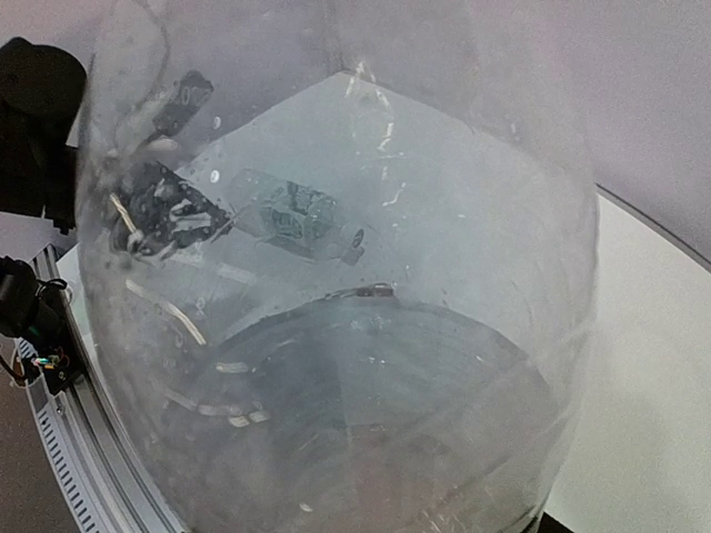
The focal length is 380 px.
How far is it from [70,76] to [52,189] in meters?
0.085

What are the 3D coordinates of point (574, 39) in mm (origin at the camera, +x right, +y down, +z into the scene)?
(326, -326, 413)

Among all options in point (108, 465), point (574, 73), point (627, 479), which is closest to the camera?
point (627, 479)

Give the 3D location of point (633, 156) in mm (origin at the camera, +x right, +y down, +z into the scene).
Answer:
(446, -173, 462)

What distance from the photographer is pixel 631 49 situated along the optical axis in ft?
1.178

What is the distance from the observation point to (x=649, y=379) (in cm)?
31.7

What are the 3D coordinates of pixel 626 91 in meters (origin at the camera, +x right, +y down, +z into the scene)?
(0.400, -0.252, 0.407)

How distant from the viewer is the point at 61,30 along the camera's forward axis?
0.402 meters

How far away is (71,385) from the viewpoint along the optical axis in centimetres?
41.6

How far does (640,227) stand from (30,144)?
2.180ft

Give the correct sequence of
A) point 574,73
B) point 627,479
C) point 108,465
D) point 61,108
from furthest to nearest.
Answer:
1. point 574,73
2. point 108,465
3. point 627,479
4. point 61,108

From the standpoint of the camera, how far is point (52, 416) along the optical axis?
38.9 cm

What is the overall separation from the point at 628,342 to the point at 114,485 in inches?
23.96

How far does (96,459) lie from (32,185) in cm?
33.6

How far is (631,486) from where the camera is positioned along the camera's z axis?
0.260m

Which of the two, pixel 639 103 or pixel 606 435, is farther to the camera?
pixel 639 103

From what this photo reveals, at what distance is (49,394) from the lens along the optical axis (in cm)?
40.9

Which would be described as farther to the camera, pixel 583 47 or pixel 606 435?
pixel 583 47

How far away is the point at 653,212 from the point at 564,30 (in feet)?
0.987

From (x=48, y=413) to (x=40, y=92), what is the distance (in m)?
0.454

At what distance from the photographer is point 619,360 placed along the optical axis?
339 mm

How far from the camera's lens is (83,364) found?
0.433 meters

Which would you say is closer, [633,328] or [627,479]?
[627,479]
